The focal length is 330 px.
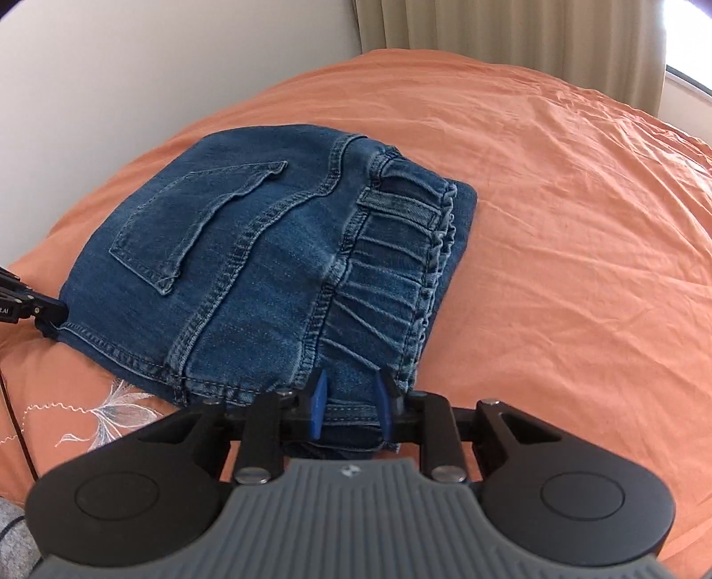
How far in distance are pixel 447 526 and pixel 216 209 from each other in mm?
202

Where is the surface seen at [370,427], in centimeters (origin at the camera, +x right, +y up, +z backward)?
(0.6, -4.7, -11.4)

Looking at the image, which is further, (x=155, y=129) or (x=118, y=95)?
(x=155, y=129)

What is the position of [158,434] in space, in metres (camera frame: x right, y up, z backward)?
(-0.049, -0.034, -0.068)

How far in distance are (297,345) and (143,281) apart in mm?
111

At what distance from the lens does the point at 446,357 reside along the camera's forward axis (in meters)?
0.17

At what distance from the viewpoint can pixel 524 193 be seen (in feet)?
0.82

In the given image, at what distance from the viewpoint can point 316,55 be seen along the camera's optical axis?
3.663 feet

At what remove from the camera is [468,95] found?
1.346 feet

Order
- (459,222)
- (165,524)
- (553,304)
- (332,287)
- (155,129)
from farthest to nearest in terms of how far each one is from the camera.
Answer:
(155,129) → (459,222) → (553,304) → (332,287) → (165,524)

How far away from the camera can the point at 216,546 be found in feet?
0.12

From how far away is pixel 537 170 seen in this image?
0.27m

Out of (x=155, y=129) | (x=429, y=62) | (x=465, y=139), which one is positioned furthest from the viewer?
(x=155, y=129)

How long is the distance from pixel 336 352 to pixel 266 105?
427 millimetres

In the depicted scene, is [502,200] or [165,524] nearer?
[165,524]

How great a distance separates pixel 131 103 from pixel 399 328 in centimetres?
96.6

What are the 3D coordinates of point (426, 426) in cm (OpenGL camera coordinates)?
(1.8, -3.1, -7.7)

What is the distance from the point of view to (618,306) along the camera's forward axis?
16.8 centimetres

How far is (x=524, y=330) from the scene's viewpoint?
170mm

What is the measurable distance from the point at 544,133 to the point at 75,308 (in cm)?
50.3

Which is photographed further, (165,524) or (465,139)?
(465,139)

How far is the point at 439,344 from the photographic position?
0.566ft

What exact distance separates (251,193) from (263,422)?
0.16m
